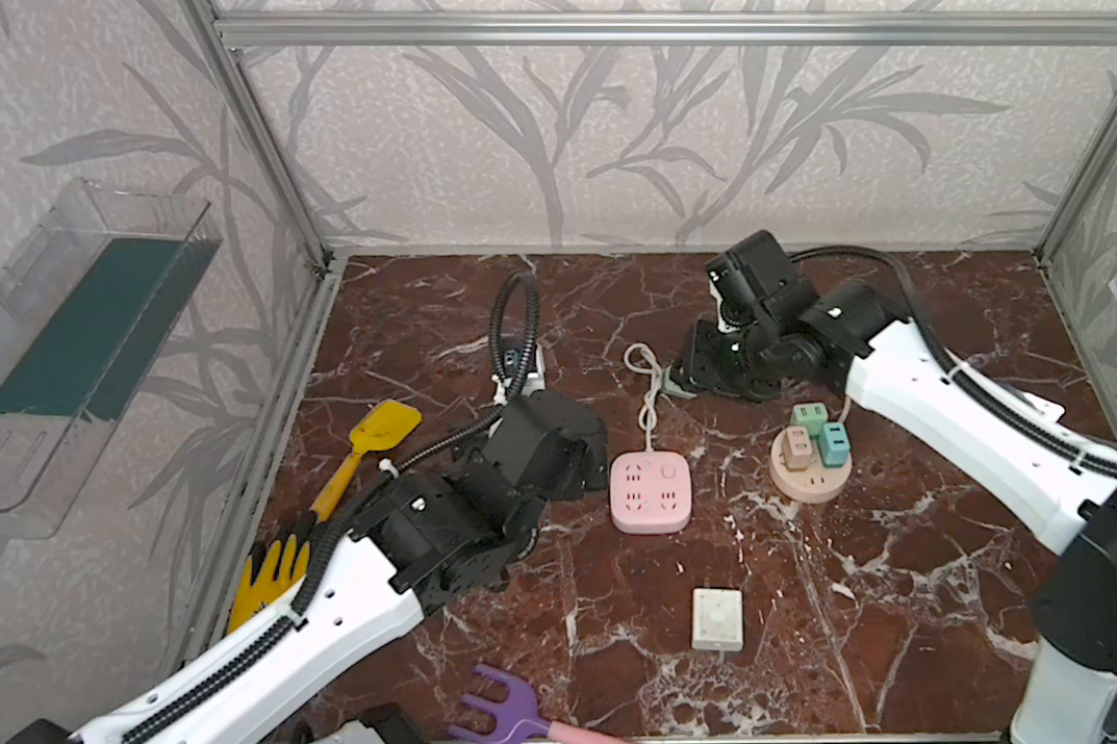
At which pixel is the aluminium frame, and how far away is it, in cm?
(235, 32), 95.7 cm
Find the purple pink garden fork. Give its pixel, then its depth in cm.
(517, 725), 78.0 cm
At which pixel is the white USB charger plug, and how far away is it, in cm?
(716, 617), 84.4 cm
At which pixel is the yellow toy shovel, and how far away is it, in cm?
(375, 430), 101.5 cm
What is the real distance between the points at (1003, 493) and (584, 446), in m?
0.290
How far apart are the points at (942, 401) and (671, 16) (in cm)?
65.4
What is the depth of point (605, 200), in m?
1.212
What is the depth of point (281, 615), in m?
0.453
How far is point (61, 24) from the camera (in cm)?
74.9
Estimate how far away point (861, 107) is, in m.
1.089
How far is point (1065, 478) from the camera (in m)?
0.481
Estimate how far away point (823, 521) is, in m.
0.949
